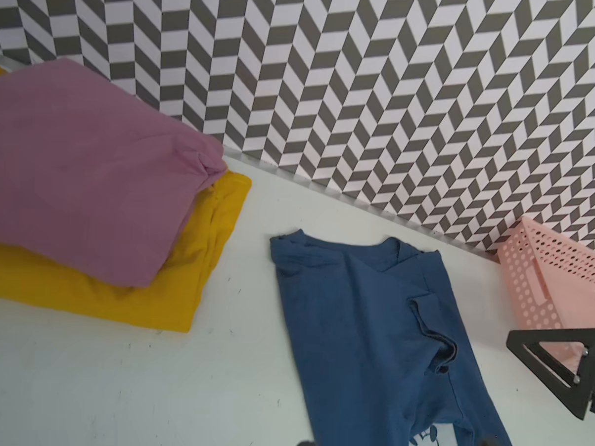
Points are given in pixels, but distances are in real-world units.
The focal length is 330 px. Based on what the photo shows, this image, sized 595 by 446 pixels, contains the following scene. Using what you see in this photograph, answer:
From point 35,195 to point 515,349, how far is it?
0.399 metres

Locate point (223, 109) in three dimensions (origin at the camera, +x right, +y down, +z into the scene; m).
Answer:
(-0.088, -0.135, 0.473)

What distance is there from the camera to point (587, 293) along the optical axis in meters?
0.587

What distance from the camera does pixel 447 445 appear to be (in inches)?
12.93

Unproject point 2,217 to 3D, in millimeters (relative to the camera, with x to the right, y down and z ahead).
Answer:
(-198, -1, 285)

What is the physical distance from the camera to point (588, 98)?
375mm

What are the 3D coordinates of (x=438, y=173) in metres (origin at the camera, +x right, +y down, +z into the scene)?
(0.221, -0.072, 0.489)

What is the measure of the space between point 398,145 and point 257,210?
21.4 cm

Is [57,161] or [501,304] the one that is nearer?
[57,161]

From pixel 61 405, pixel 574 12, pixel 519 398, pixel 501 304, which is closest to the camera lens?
pixel 61 405

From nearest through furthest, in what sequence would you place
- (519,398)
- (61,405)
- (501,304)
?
(61,405), (519,398), (501,304)

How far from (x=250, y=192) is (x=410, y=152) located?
23.1 centimetres

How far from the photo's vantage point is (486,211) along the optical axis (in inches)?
20.57

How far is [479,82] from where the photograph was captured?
0.393 meters

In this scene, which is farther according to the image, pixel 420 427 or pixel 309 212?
pixel 309 212

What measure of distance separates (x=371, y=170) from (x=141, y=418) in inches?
15.32

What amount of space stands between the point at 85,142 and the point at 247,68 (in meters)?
0.186

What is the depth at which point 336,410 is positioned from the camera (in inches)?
12.44

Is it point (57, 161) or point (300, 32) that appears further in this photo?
point (300, 32)

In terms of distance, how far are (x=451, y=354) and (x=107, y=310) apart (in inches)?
13.85

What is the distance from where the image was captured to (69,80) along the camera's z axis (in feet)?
1.241

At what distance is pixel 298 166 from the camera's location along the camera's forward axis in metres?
0.515

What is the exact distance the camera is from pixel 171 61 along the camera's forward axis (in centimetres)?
44.4
